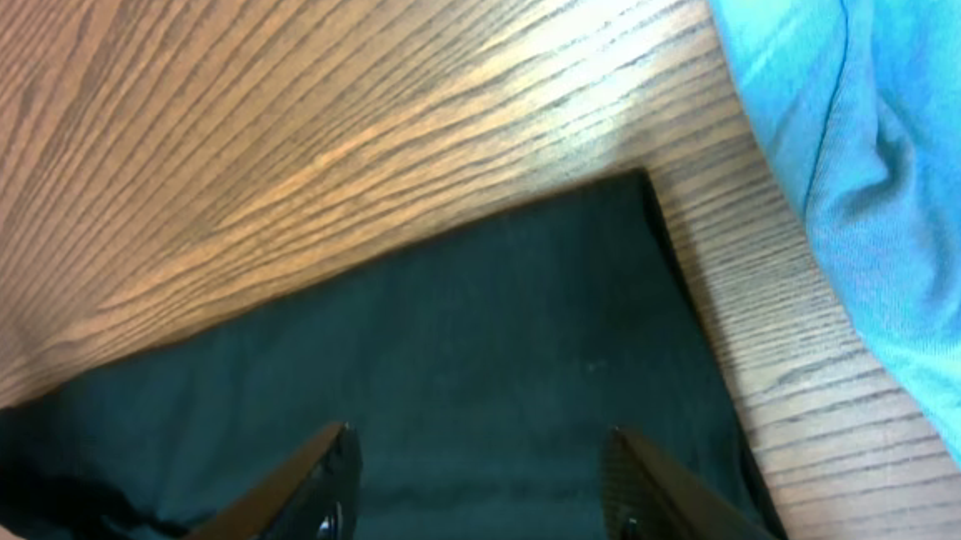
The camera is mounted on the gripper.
The straight-line distance between the gripper tips and the light blue T-shirt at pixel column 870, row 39 is 5.8 inches.
The dark fabric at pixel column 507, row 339 sits 5.9 inches from the gripper's fingertips.
